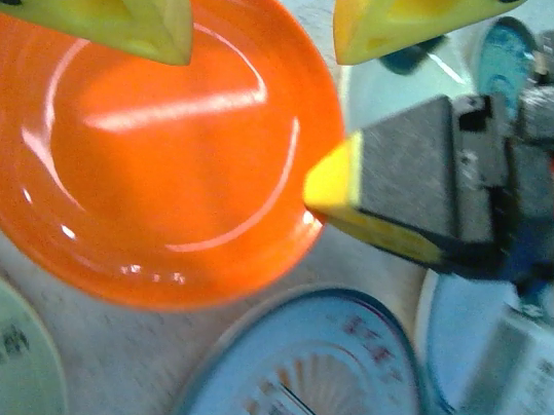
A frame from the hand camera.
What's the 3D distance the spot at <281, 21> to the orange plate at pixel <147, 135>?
8.1 centimeters

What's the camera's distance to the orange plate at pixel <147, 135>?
17.1 centimeters

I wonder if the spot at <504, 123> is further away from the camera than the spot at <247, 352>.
Nope

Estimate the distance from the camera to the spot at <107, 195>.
16.0 centimeters

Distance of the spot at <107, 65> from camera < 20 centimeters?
Yep

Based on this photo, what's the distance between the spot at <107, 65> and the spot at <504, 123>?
15.7 centimeters

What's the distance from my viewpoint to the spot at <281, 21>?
18.5 centimeters

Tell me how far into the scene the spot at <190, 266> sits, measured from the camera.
16.6 centimeters

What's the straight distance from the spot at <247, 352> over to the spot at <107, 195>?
10.0 centimeters

